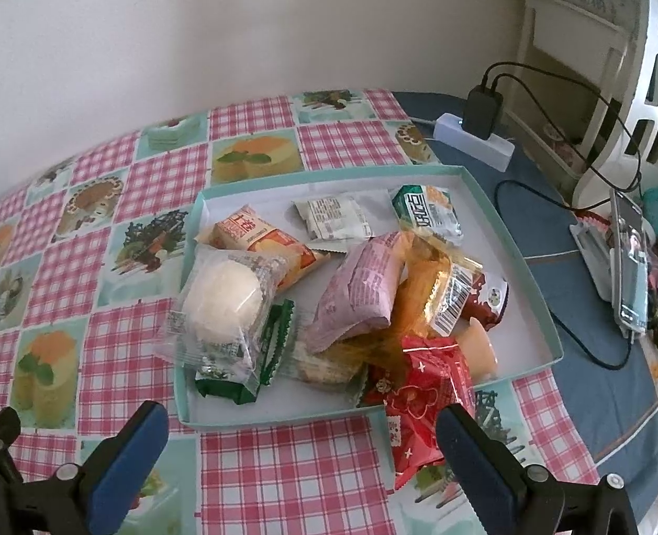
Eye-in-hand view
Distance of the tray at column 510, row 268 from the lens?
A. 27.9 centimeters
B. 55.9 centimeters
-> A. 27.9 centimeters
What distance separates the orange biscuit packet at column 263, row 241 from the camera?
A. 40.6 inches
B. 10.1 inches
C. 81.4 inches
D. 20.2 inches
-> B. 10.1 inches
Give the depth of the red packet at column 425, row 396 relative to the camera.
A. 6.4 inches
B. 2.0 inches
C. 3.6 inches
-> A. 6.4 inches
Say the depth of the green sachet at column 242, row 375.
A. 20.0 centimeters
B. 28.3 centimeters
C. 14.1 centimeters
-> A. 20.0 centimeters
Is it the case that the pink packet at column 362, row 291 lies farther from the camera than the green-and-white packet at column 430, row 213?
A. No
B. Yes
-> A. No
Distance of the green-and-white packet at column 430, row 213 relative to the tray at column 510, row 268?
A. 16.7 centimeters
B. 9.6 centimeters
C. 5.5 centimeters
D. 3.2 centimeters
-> B. 9.6 centimeters
